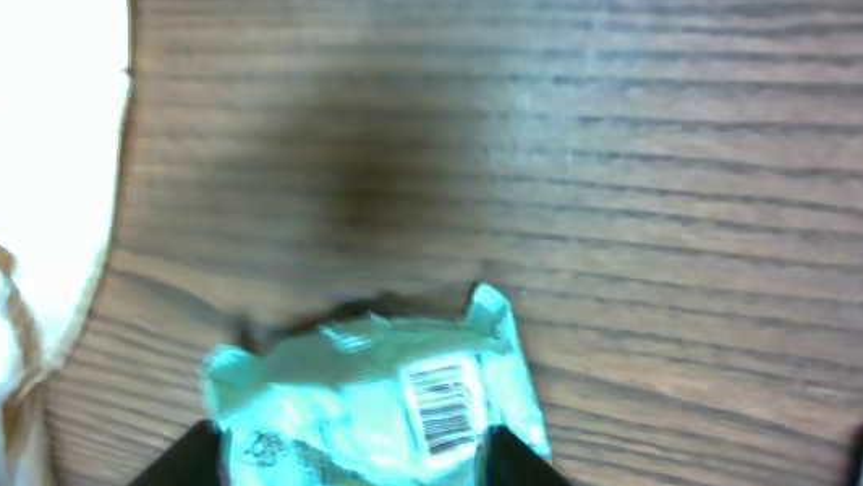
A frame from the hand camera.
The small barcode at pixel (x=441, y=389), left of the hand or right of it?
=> right
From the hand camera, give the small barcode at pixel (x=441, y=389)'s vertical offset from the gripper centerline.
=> up 0.002 m
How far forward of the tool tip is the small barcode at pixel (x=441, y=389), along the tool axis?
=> 0.014 m
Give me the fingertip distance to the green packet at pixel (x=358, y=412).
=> 0.012 m
